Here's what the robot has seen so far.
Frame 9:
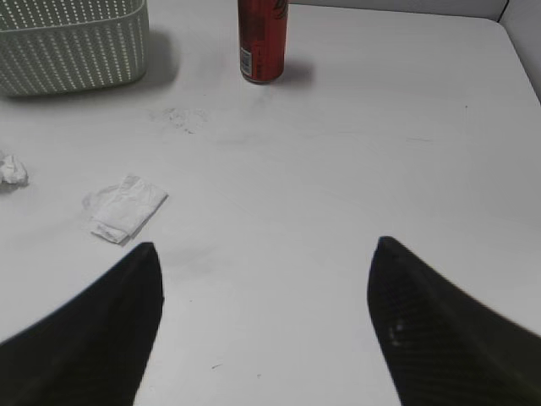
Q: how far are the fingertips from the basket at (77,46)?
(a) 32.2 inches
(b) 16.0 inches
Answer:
(b) 16.0 inches
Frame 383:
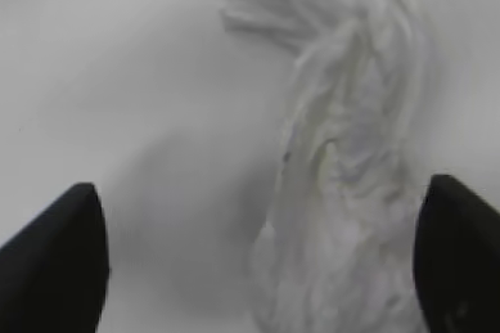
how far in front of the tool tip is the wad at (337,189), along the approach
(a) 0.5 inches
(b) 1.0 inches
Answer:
(b) 1.0 inches
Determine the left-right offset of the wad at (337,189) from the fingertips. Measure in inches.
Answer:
right 0.7 inches
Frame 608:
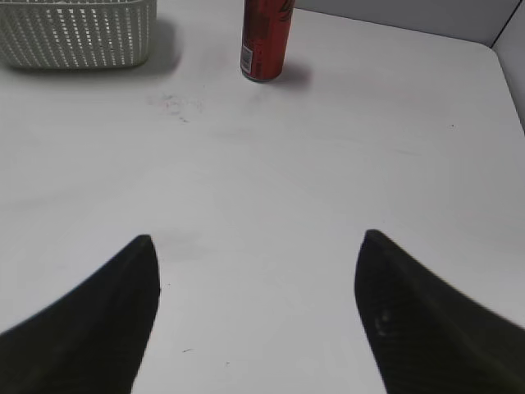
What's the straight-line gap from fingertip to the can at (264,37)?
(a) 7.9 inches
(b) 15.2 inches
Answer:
(b) 15.2 inches
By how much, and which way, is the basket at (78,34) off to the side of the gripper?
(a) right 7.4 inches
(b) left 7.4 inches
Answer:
(b) left 7.4 inches
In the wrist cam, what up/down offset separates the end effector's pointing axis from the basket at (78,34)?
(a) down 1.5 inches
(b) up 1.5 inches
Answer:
(b) up 1.5 inches
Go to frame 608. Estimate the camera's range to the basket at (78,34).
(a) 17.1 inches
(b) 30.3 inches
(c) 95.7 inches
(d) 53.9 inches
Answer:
(a) 17.1 inches
